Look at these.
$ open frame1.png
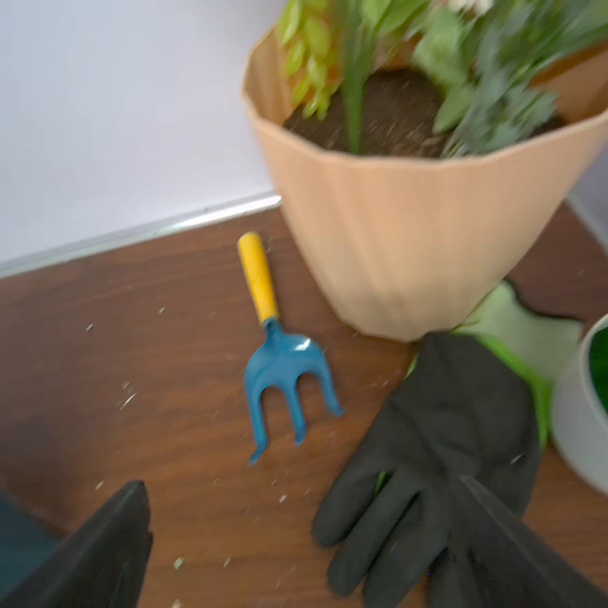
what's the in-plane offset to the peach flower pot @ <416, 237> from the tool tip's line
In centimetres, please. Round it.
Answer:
Right 7 cm and up 4 cm.
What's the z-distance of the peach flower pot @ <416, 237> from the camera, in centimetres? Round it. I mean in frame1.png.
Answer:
About 17 cm.
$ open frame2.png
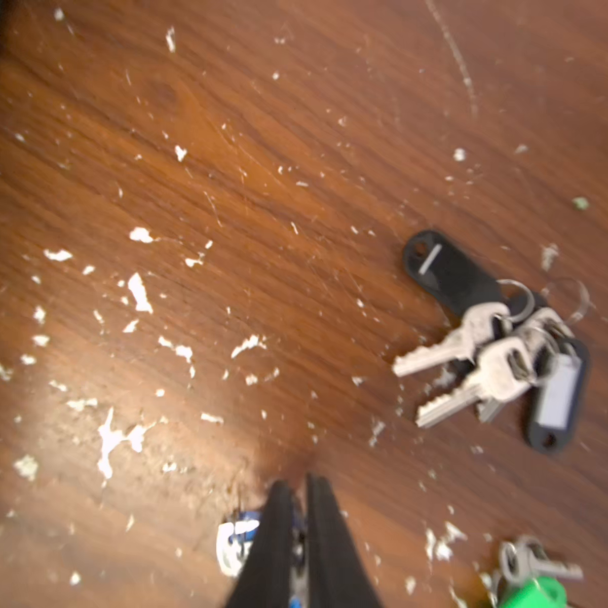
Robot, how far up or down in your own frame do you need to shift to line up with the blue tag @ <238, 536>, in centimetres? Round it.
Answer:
Down 6 cm.
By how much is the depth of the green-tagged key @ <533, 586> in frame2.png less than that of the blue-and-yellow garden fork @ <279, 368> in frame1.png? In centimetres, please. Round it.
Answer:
14 cm.
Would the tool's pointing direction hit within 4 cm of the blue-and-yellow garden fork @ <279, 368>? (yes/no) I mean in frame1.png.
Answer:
No.
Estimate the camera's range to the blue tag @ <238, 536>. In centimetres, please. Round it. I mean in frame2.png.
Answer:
About 14 cm.
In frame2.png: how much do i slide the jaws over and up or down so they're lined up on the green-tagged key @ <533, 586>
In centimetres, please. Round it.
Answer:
Right 11 cm and down 8 cm.
